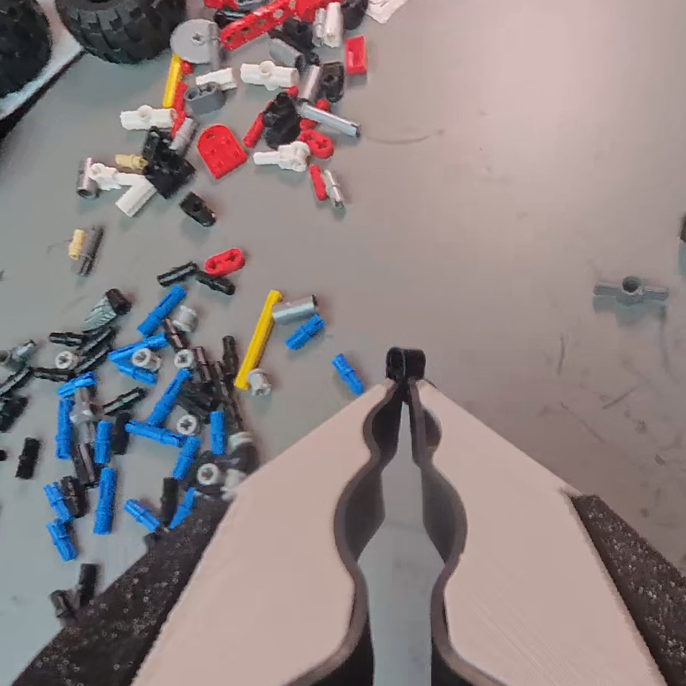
> Distance from camera: which is greater, the grey connector seen at 630,290 or the spot at pixel 405,152?
the spot at pixel 405,152
> Distance from camera: which is greater, the spot at pixel 246,467 or the spot at pixel 6,306?
the spot at pixel 6,306
> Distance from camera: which is greater, the spot at pixel 331,31 or the spot at pixel 84,668?
the spot at pixel 331,31
> Distance from camera: which is greater, the spot at pixel 575,389 or the spot at pixel 145,601?
the spot at pixel 575,389
